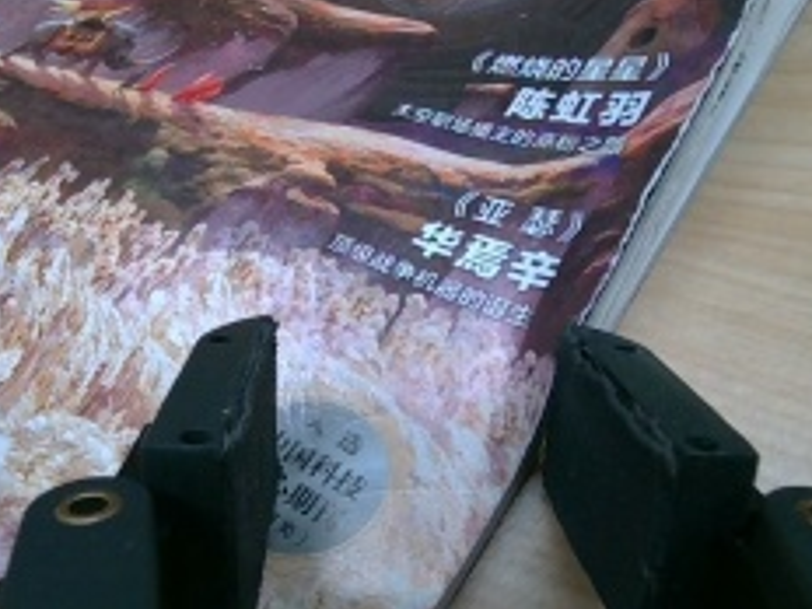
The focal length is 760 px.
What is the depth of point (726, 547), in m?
0.070
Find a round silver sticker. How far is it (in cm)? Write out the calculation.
Location: (330, 446)
Edge pixels: (326, 547), (336, 407)
Size in pixels = sqrt((336 - 326)^2 + (547 - 407)^2) = 140 px
Real size ≈ 1.8 cm
Distance = focal length * real size / size in pixels = 760 * 1.8 / 140 = 9.8 cm
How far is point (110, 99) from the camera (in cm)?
15.9
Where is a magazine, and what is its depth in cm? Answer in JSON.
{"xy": [372, 141], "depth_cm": 13.3}
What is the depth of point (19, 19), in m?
0.180
